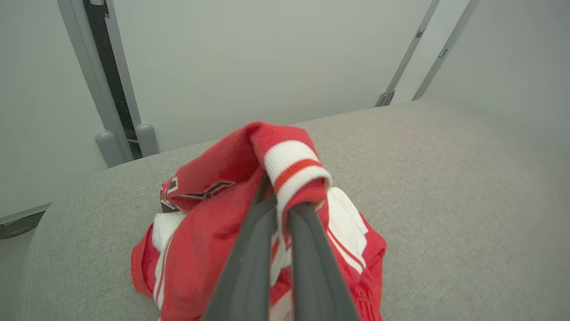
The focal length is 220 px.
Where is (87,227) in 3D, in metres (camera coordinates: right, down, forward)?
(-0.215, 0.075, 0.230)

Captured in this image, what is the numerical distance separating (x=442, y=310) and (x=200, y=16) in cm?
57.1

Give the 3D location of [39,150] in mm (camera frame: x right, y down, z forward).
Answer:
(-477, -16, 401)

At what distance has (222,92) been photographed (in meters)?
0.56

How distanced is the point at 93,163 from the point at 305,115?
62.3 cm

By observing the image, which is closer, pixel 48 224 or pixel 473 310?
pixel 473 310

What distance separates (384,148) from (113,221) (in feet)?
1.37

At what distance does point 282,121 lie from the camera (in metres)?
0.74

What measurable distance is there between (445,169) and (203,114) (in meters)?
0.54

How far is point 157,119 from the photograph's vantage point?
50.6 centimetres

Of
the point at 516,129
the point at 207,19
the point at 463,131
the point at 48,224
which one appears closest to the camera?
the point at 48,224

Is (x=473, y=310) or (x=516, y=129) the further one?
(x=516, y=129)

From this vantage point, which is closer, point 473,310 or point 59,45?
point 473,310

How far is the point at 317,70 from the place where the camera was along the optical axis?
26.72 inches

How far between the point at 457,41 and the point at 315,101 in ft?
1.74

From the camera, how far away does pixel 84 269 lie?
19.8 centimetres

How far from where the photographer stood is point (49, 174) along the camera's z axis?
438 millimetres

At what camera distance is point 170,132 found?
545 mm

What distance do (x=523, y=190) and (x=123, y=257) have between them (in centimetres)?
60.6

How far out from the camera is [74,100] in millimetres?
389

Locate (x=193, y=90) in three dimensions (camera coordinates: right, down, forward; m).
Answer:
(-0.211, -0.162, 0.508)

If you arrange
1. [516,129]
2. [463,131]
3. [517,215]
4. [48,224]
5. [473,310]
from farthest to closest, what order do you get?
[516,129]
[463,131]
[517,215]
[48,224]
[473,310]

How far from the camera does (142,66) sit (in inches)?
16.51
